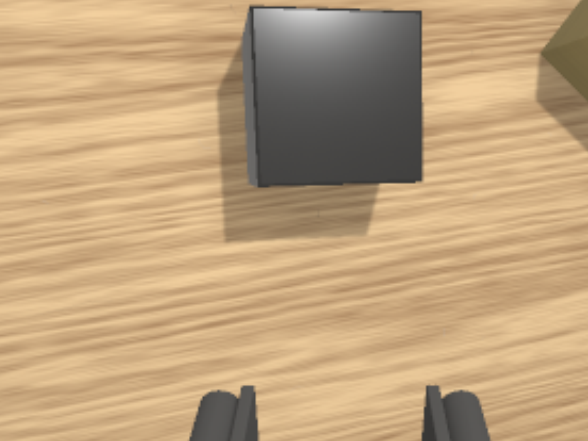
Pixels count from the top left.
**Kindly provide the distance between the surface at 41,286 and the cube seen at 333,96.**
145 millimetres

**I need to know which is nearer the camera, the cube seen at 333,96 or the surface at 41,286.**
the cube seen at 333,96

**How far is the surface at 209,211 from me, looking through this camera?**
273 millimetres

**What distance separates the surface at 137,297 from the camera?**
272 millimetres

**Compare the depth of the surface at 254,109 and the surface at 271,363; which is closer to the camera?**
the surface at 254,109

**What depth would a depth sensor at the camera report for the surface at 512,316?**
295 millimetres

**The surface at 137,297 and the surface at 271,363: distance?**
65 millimetres

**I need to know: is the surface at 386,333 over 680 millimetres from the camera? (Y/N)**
N

